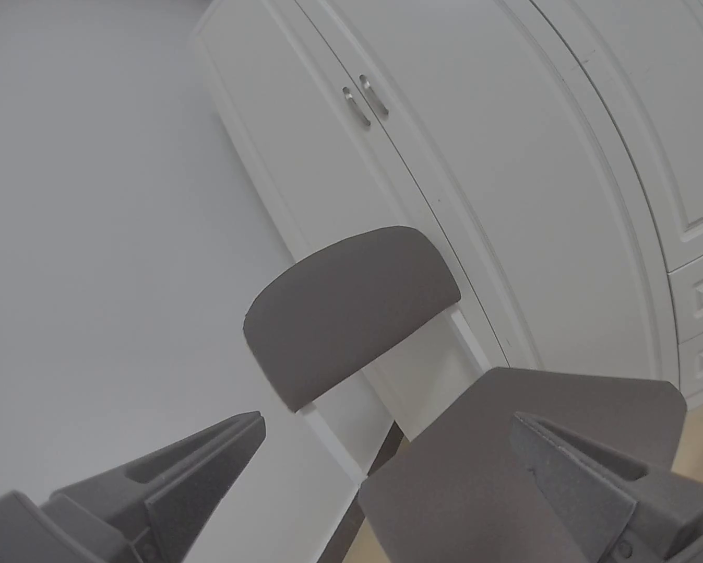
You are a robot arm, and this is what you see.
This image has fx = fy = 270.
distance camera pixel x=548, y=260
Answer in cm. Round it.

44 cm

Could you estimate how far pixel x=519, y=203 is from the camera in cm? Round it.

44 cm

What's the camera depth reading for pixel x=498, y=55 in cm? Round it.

36 cm

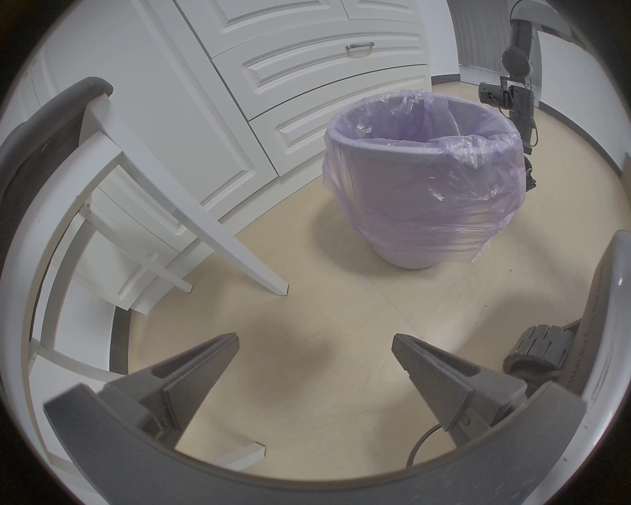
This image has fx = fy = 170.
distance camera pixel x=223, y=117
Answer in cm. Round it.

31 cm

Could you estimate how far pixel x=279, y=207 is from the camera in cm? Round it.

54 cm

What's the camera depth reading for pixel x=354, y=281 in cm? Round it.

32 cm

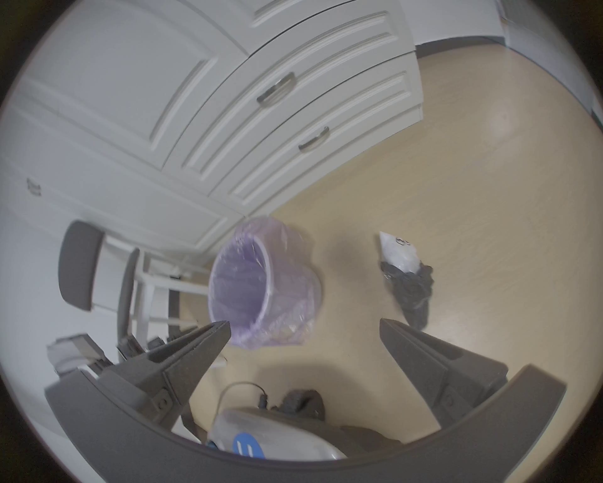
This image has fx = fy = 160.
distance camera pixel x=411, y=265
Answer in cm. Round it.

30 cm

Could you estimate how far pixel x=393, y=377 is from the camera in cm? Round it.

28 cm

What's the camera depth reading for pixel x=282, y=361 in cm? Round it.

46 cm

